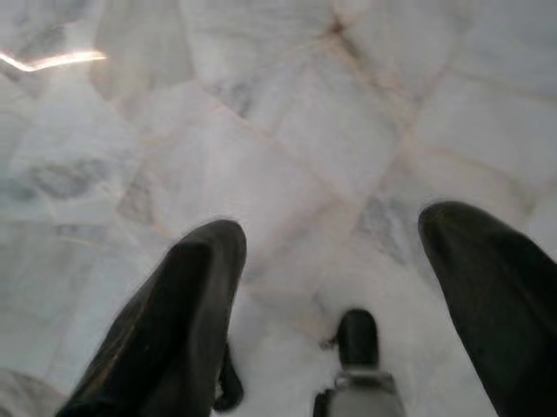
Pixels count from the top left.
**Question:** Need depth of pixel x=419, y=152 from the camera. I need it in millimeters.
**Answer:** About 655 mm.

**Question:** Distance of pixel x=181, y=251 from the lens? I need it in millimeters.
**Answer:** About 72 mm.

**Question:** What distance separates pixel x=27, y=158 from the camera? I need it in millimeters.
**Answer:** About 858 mm.

